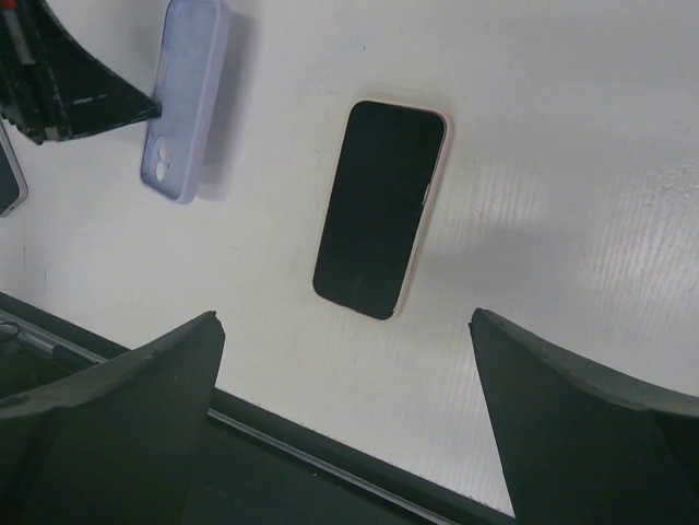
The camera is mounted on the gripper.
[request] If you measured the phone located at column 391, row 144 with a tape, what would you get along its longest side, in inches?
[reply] Around 5.7 in long.
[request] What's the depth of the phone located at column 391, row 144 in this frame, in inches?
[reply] Close to 11.2 in.
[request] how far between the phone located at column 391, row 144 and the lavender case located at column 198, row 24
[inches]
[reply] Close to 7.0 in.
